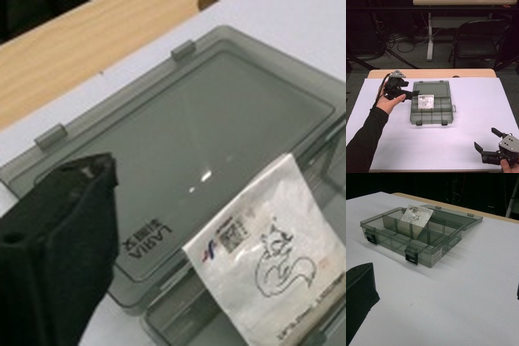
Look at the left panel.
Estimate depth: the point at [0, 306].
3.0 inches.
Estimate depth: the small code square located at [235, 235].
8.7 inches.
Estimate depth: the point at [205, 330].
9.4 inches.
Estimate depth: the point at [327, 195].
10.9 inches.
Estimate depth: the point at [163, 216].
10.5 inches.
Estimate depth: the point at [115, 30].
15.8 inches.
